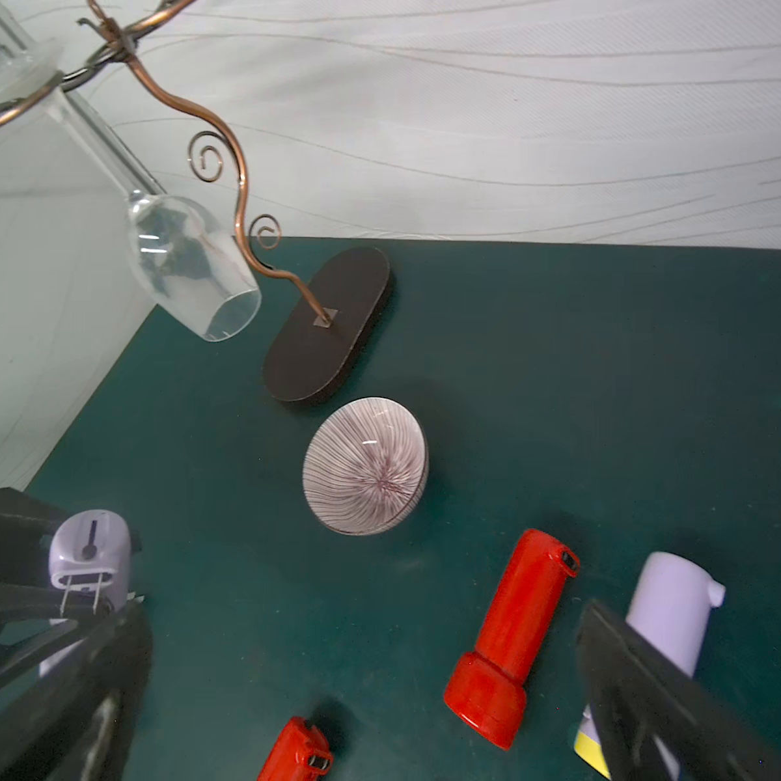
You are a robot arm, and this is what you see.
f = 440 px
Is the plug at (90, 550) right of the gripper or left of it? Left
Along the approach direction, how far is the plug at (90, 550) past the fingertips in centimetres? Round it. 10 centimeters
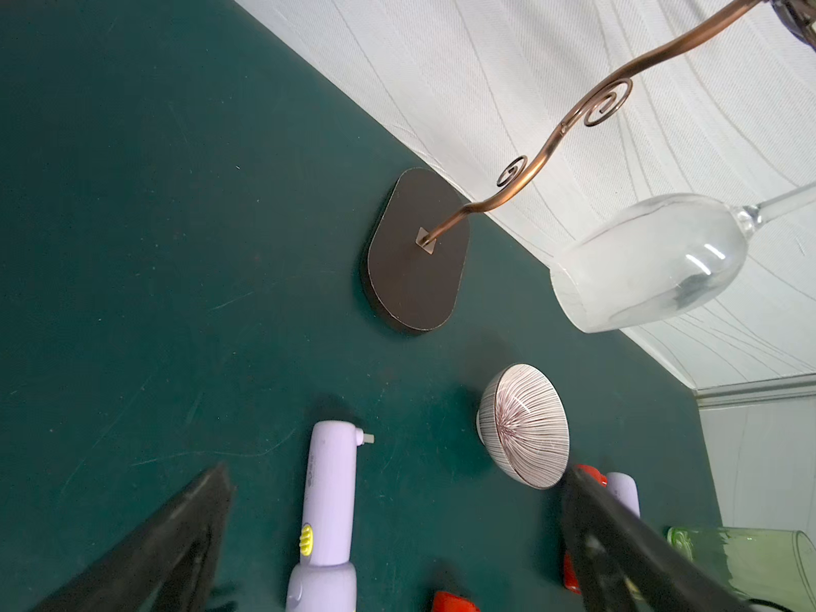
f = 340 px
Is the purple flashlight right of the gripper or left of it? Left
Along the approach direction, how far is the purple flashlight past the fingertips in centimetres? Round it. 9 centimeters
